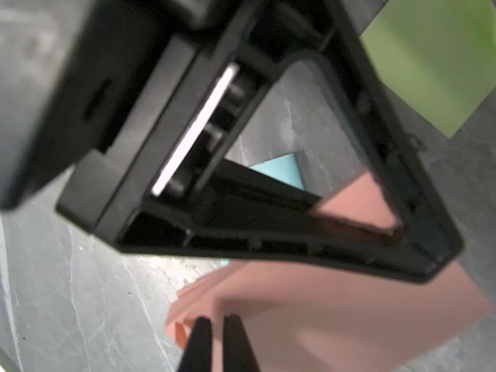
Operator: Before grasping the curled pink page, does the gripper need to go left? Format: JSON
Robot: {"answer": false}
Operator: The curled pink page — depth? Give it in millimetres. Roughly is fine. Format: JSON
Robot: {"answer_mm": 93}
